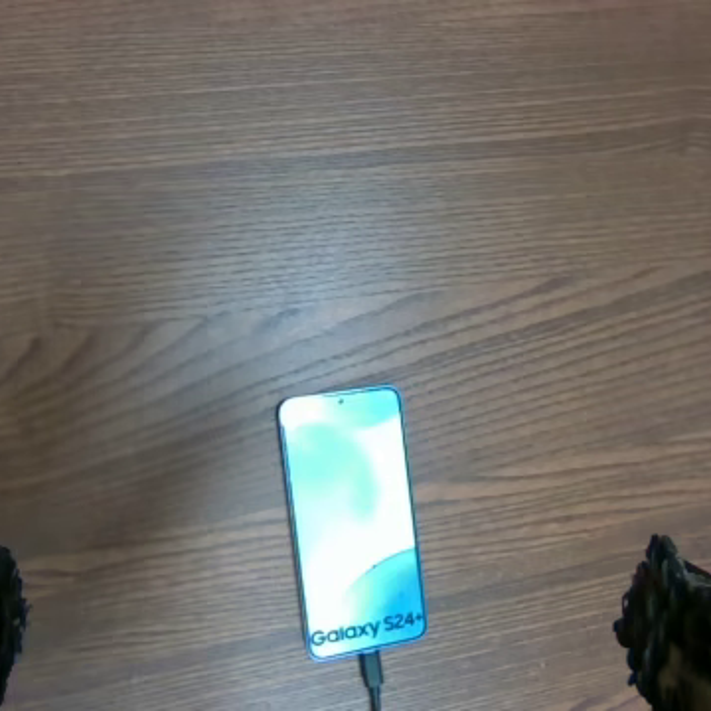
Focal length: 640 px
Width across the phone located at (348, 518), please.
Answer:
About 0.073 meters across.
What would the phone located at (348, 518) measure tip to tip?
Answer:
Around 0.159 meters, longest side.
